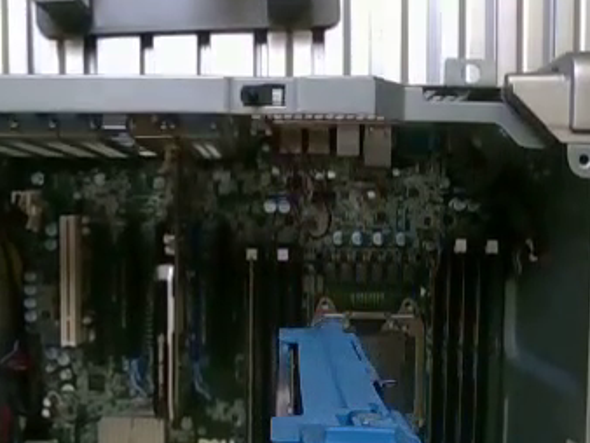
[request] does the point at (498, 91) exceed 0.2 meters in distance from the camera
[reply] Yes
